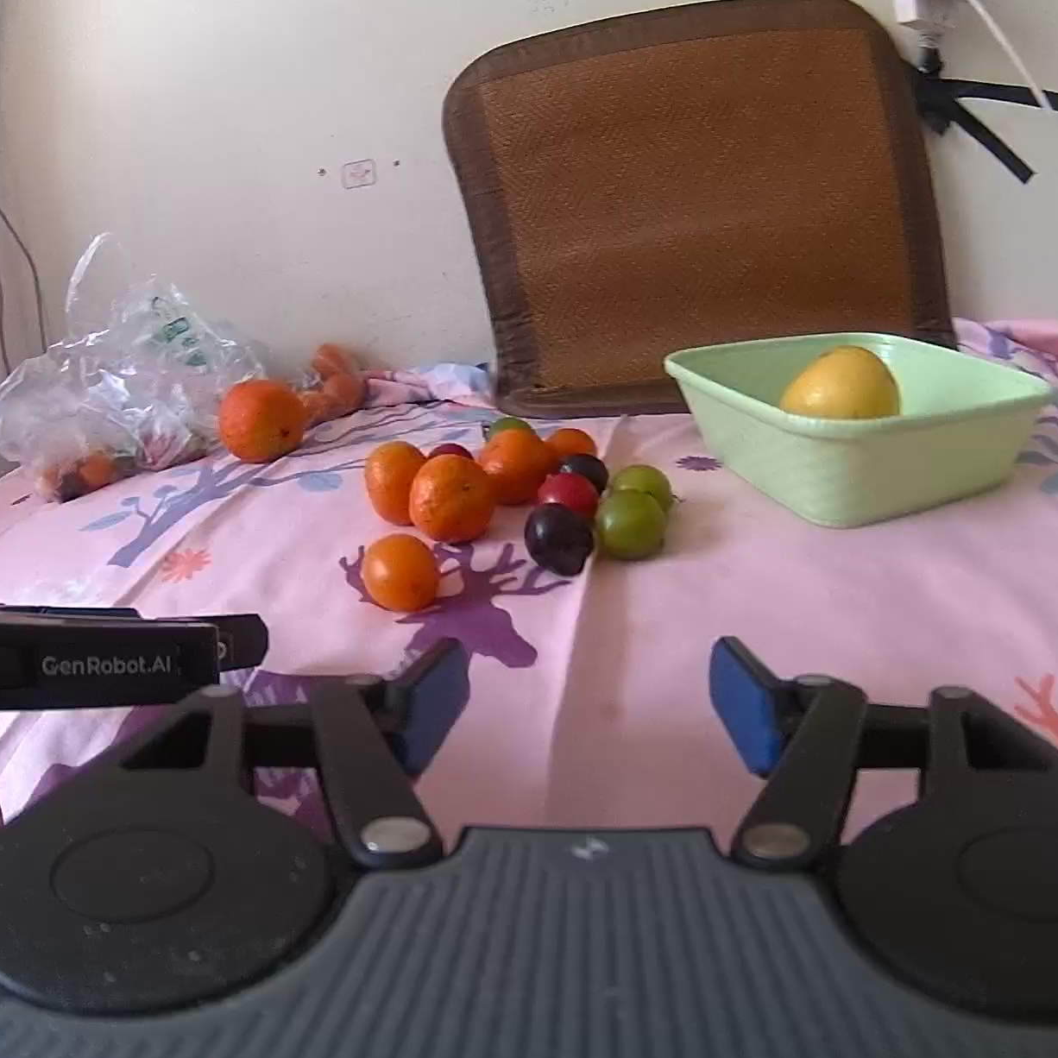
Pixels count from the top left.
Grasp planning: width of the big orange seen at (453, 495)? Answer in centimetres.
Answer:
3.8
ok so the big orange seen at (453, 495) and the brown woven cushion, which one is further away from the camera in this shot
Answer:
brown woven cushion
